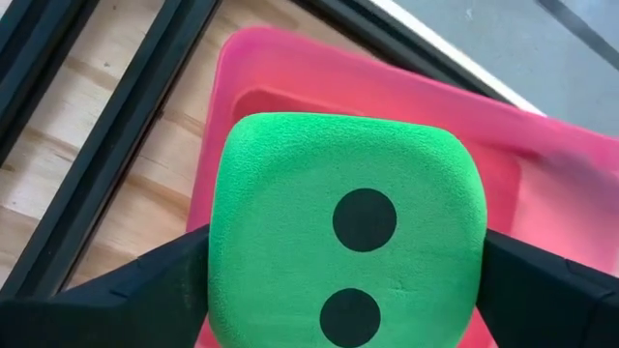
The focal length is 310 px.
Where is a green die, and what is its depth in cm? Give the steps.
Pixel: (349, 222)
Edges: (211, 230), (485, 230)
Span in pixels = 485 - 211 = 274 px
True span ≈ 7.5 cm
Distance = focal length · true span / span in pixels = 310 · 7.5 / 274 = 8.5 cm
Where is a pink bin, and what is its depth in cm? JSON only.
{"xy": [284, 72], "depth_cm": 18.8}
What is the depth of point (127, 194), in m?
0.181
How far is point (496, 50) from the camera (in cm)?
128.6
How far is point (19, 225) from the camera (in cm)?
16.7
